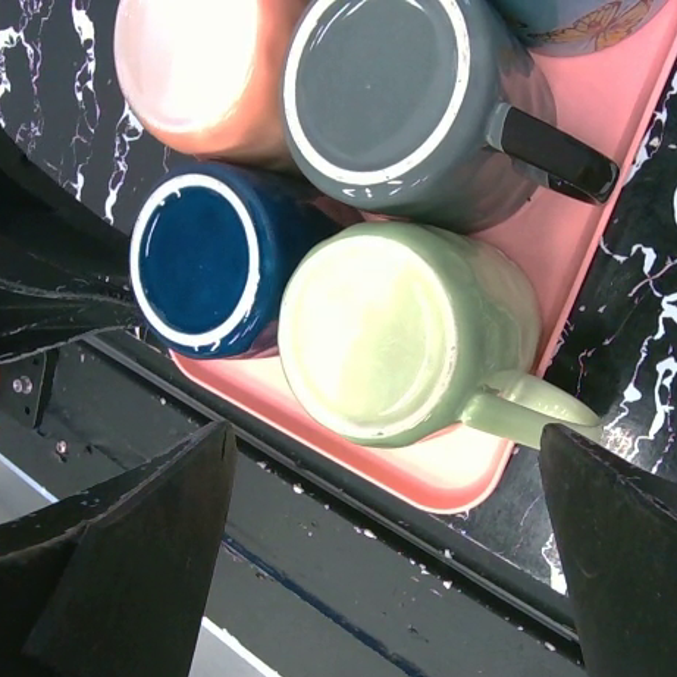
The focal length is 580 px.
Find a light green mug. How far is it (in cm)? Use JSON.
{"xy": [410, 323], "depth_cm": 19.2}
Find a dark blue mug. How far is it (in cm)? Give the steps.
Location: (221, 235)
Opposite edges: (172, 347), (265, 172)
Apparent size = √((265 - 172)² + (347 - 172)²) = 198 px
Physical size ≈ 8.4 cm
Distance = focal length · physical size / apparent size = 580 · 8.4 / 198 = 24.6 cm
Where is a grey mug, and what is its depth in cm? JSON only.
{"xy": [420, 109], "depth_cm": 18.5}
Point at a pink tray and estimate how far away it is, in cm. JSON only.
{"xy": [610, 88], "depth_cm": 23.7}
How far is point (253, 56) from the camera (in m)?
0.209
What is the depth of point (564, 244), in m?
0.252
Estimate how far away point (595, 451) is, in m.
0.116
